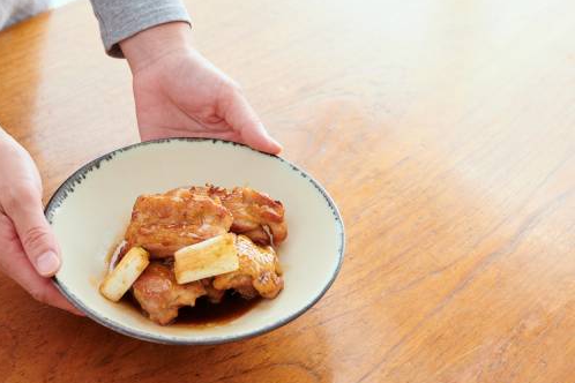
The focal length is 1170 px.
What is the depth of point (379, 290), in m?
0.848
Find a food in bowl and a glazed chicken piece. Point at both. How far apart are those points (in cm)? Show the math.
Food in bowl: pixel (199, 249), depth ≈ 79.9 cm
Glazed chicken piece: pixel (249, 212), depth ≈ 84.3 cm
Offset across the image ≈ 4.3 cm
Depth offset = 84.3 − 79.9 = 4.4 cm
Straight-line distance = √(offset across the image² + depth offset²) = √(4.3² + 4.4²) = 6.2 cm
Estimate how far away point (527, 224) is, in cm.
90.9
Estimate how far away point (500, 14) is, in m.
1.190
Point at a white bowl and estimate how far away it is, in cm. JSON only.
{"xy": [164, 171], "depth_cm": 89.4}
